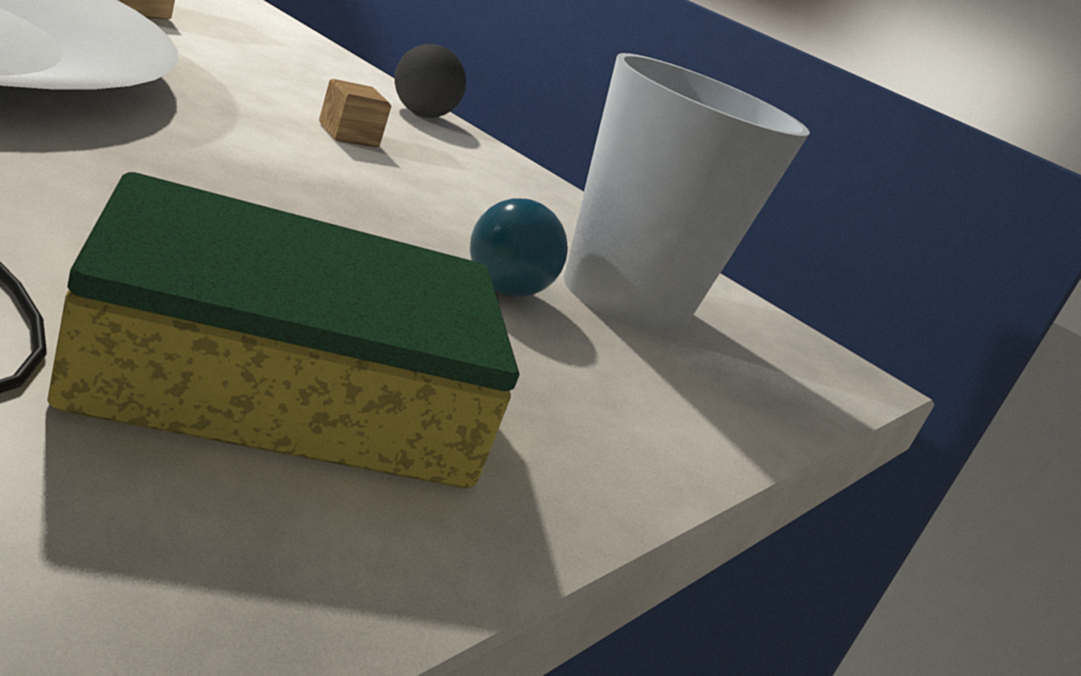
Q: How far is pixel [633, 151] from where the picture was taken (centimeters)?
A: 40.8 centimeters
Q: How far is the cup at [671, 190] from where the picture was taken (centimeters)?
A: 40.5 centimeters
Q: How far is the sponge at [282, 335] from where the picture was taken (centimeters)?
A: 25.3 centimeters
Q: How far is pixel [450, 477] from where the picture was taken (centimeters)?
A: 28.2 centimeters
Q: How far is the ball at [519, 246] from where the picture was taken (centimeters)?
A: 39.5 centimeters
